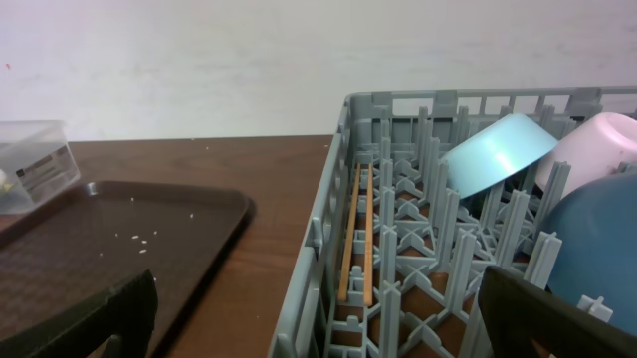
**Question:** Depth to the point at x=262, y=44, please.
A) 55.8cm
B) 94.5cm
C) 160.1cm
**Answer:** A

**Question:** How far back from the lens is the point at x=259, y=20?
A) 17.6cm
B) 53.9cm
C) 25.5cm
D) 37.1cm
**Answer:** B

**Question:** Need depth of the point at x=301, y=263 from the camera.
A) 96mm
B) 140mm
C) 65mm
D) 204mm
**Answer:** D

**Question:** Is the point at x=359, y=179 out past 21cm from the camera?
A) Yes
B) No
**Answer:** A

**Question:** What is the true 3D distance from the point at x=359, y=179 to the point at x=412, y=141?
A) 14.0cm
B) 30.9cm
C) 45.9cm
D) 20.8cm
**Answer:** A

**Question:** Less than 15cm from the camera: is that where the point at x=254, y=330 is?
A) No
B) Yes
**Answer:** A

